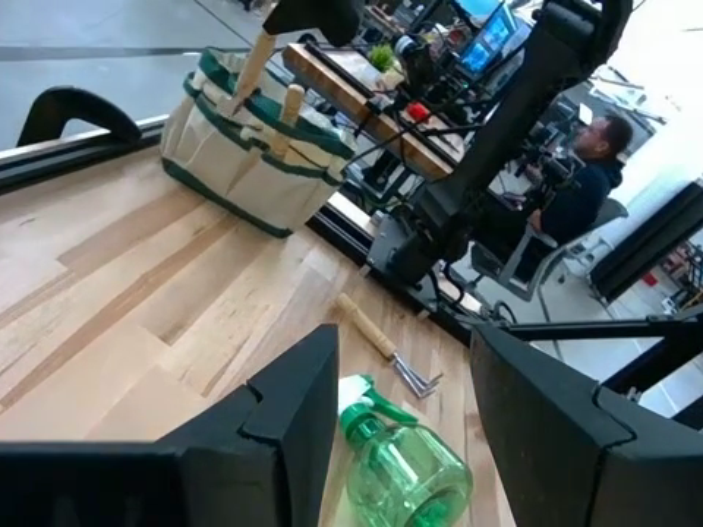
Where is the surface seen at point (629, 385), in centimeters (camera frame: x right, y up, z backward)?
(41.6, -18.3, -69.6)

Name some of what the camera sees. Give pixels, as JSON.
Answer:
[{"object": "person", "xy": [589, 176]}]

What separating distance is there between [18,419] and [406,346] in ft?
1.41

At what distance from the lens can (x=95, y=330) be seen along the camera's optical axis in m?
0.36

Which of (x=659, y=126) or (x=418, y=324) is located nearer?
(x=418, y=324)

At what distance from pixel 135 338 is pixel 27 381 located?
0.08 meters

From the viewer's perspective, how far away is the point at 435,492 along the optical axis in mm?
329

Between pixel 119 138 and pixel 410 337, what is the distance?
428mm

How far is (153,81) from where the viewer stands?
2.87 meters

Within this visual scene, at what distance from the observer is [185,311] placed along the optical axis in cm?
42.5

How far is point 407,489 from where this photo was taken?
32.8cm

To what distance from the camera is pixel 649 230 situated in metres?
5.19

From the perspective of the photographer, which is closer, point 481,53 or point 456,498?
point 456,498

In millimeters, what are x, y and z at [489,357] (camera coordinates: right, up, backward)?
(26, -18, -89)

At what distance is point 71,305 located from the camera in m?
0.36

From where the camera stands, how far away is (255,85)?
500 millimetres

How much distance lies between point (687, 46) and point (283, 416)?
604.9cm
